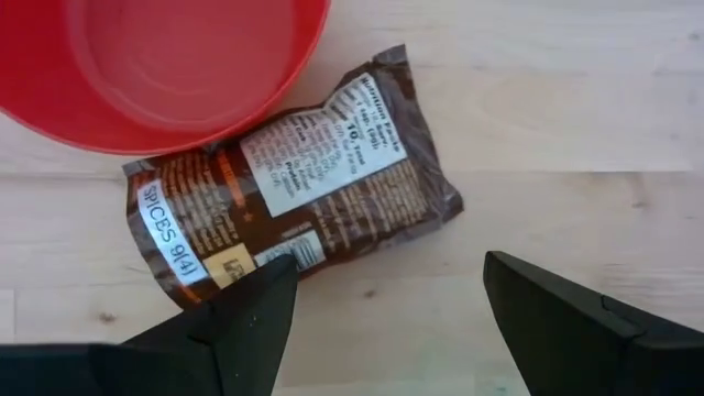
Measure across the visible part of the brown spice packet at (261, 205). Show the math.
Physical size ≈ 11.6 cm
Opposite edges: (144, 257), (429, 132)
Size in the image = sqrt((429 - 144)^2 + (257 - 132)^2) = 311 px
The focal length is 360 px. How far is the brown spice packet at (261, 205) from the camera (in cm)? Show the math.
Distance from the camera = focal length * physical size / size in the image = 360 * 11.6 / 311 = 13.4 cm
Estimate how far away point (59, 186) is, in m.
0.139
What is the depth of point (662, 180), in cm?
17.1
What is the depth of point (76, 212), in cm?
13.9
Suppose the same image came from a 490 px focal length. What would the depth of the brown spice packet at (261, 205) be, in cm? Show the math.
Distance from the camera = focal length * physical size / size in the image = 490 * 11.6 / 311 = 18.3 cm
